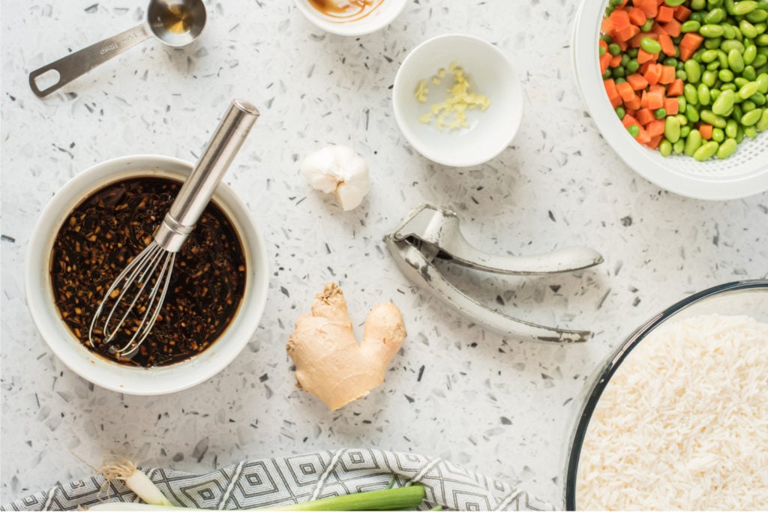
[request] I'm about to grab the white bowl @ (115, 369). How wide is it in millimetres?
[reply] 165 mm.
[request] What distance separates the metal whisk from the camera in millimetres?
[reply] 675 mm.
[request] Give me the depth of the garlic press. I need it in millimetres.
[reply] 767 mm.
[request] Measure the garlic press for me, longest side. I need it in millimetres.
[reply] 172 mm.
